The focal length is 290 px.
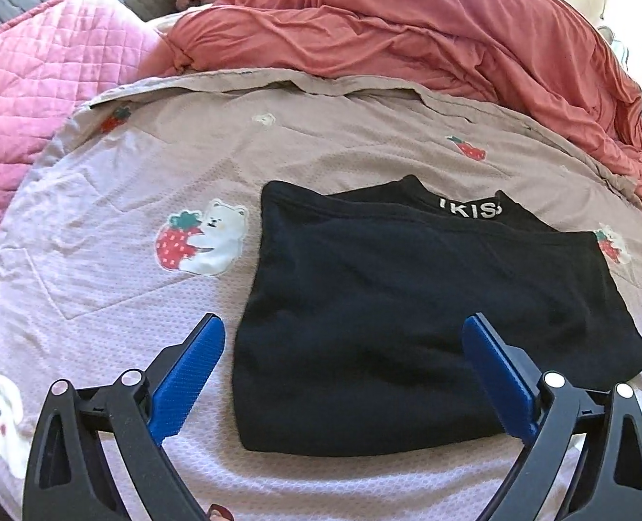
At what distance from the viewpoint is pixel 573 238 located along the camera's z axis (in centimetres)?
27.2

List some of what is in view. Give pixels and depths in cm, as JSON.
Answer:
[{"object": "bed", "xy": [103, 267], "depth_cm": 22.0}]

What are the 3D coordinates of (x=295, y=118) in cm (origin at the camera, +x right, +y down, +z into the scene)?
(-3.9, -20.4, 39.1)

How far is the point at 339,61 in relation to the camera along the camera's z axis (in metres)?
0.44

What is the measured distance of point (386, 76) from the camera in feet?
1.54

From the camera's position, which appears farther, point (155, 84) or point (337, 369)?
point (155, 84)

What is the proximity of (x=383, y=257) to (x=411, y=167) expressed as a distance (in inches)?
6.65

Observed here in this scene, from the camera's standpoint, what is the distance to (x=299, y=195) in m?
0.24

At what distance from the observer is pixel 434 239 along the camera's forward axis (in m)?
0.24

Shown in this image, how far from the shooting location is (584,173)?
0.43 meters

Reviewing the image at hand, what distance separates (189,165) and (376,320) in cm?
27.1

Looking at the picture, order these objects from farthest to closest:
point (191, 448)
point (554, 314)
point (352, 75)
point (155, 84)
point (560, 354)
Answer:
point (352, 75) > point (155, 84) > point (554, 314) > point (560, 354) > point (191, 448)

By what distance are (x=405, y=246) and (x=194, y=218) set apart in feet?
0.65

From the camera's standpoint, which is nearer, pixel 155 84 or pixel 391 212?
pixel 391 212

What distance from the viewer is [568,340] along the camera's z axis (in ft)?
0.63

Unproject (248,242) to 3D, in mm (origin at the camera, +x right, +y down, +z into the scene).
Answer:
(-65, -15, 258)

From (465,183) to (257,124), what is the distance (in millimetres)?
293

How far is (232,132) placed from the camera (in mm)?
354
